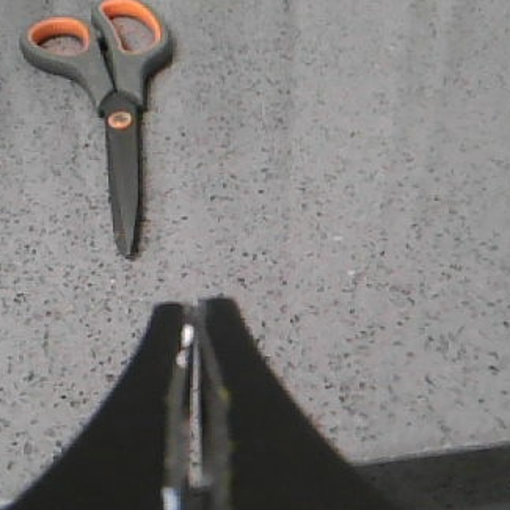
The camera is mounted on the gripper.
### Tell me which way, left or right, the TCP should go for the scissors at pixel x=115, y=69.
left

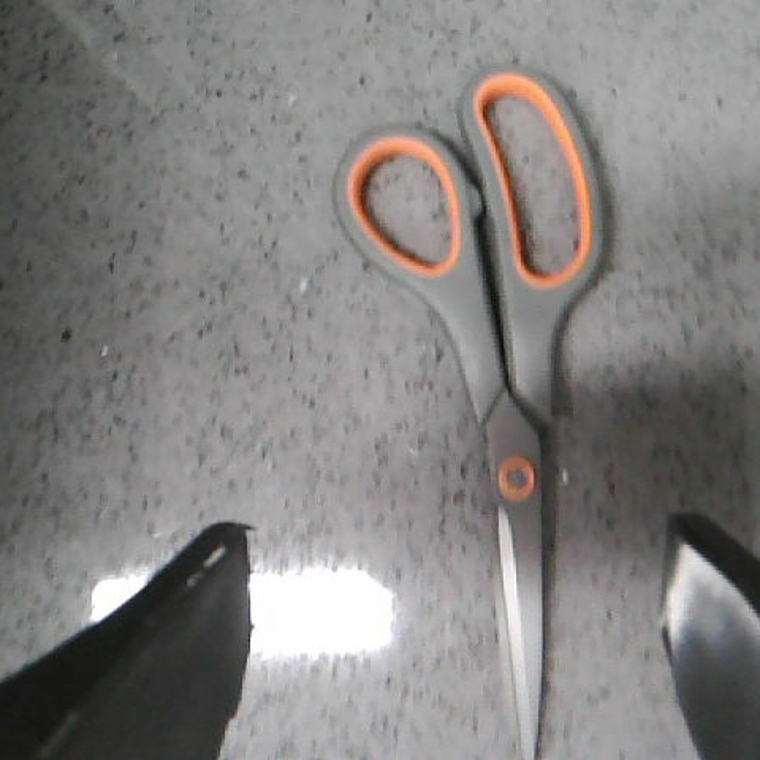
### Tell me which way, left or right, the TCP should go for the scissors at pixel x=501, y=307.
right

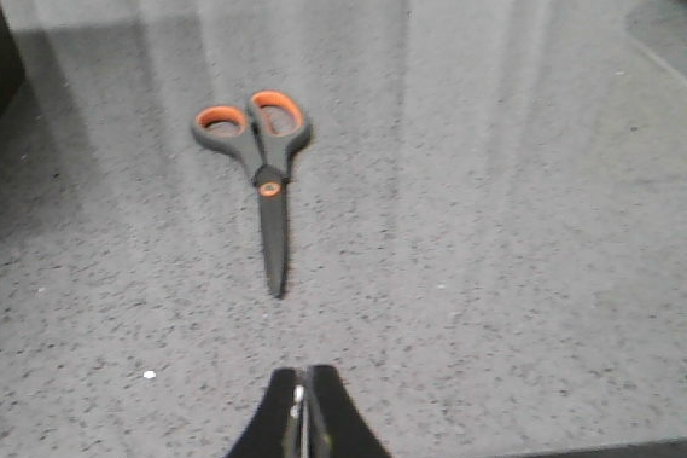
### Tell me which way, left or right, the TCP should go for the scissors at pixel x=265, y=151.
left

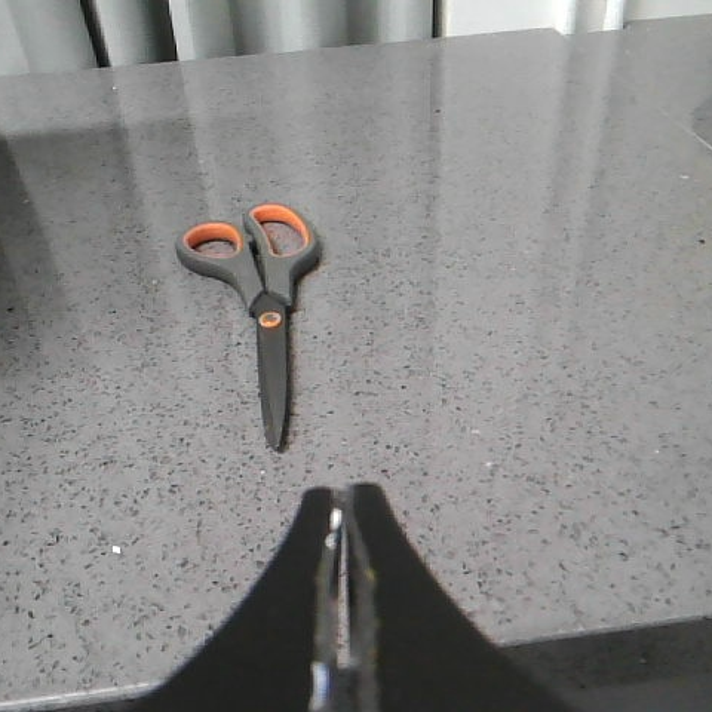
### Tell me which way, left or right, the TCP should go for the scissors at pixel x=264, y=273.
left

